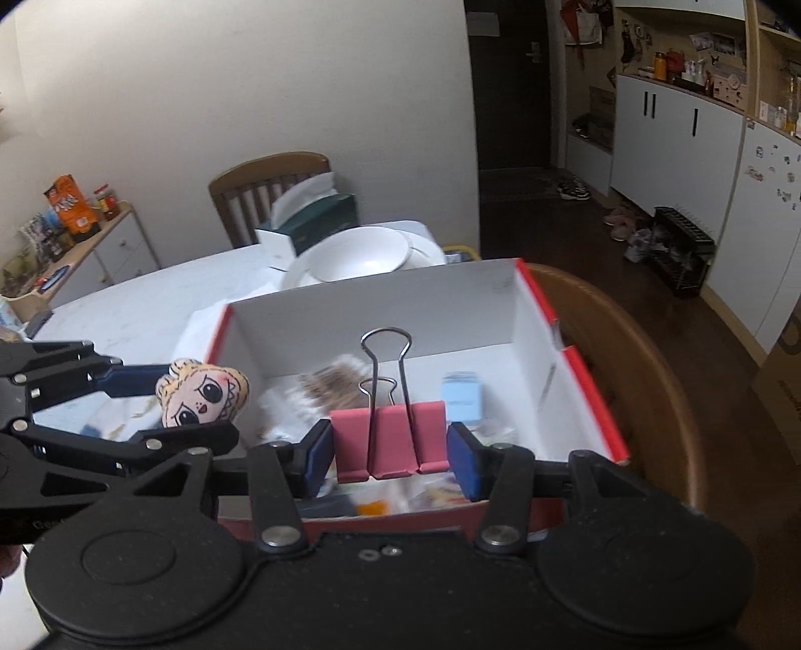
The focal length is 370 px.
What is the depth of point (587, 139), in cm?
215.5
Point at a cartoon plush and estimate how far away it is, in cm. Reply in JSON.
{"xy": [198, 393], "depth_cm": 16.5}
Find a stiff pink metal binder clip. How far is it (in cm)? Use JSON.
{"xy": [393, 441], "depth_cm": 14.1}
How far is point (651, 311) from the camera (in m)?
1.45
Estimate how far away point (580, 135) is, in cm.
223.2
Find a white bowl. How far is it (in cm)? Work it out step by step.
Pixel: (368, 249)
Edges: (308, 260), (409, 244)
Apparent size = √((409 - 308)² + (260 - 244)²) = 102 px
Physical size ≈ 11.6 cm
Depth = focal length × physical size / apparent size = 370 × 11.6 / 102 = 42.1 cm
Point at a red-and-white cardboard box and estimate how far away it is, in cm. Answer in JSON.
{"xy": [485, 319], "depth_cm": 36.8}
